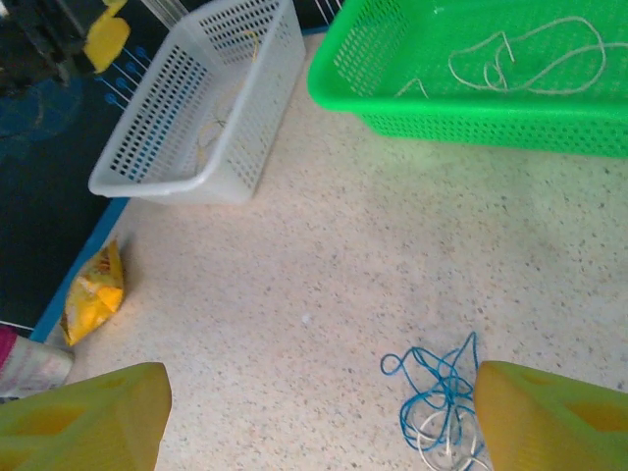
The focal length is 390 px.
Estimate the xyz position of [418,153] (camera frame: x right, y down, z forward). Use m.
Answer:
(0.110, -0.092, 0.410)

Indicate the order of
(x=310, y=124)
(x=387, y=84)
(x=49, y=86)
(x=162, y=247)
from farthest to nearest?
1. (x=49, y=86)
2. (x=162, y=247)
3. (x=310, y=124)
4. (x=387, y=84)

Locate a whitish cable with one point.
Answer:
(511, 47)

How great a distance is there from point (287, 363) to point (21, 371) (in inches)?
14.75

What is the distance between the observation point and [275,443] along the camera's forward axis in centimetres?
35.0

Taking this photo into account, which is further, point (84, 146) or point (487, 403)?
point (84, 146)

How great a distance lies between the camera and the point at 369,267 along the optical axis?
0.380 meters

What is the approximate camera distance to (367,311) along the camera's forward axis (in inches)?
14.22

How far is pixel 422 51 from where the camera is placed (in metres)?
0.465

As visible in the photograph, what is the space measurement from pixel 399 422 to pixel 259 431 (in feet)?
0.455

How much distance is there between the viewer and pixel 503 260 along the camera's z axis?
0.319m

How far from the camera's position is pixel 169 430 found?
0.417 metres

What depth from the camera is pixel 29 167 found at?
2.054ft

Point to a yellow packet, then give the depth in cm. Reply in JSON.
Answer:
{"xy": [93, 289], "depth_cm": 52.8}

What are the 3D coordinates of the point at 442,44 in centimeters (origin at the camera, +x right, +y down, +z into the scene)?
(15.0, -23.1, 45.3)

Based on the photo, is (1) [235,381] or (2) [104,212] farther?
(2) [104,212]

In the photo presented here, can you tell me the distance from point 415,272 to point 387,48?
0.286 metres

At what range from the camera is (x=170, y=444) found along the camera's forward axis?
408 millimetres

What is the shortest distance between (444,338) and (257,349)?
0.630ft
